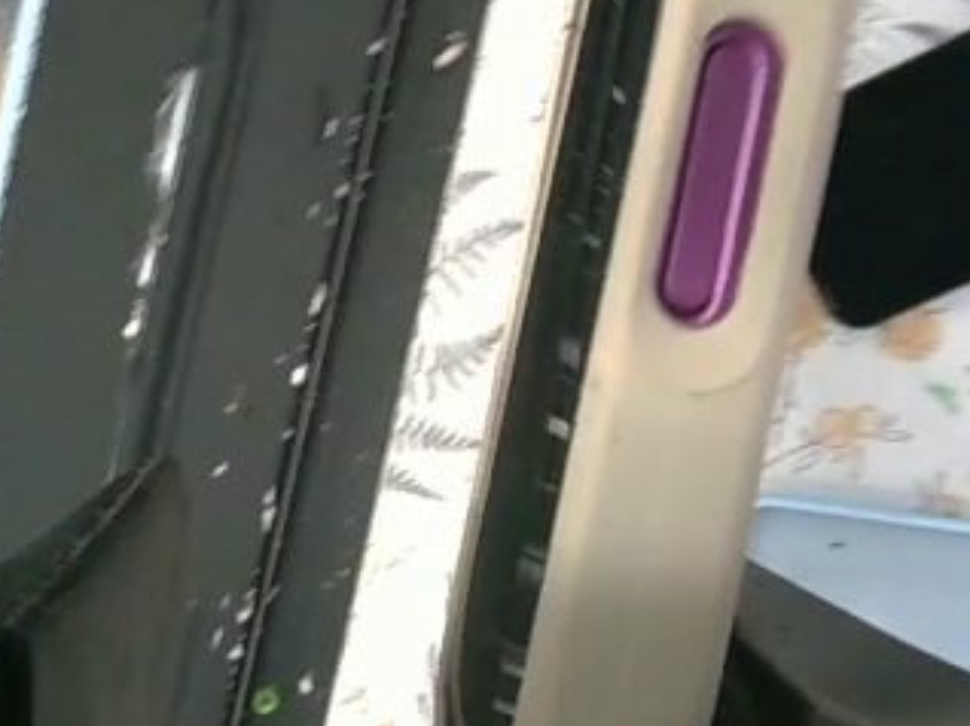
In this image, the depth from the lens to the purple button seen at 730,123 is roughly 2.9 inches.
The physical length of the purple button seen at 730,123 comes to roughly 0.8 inches.
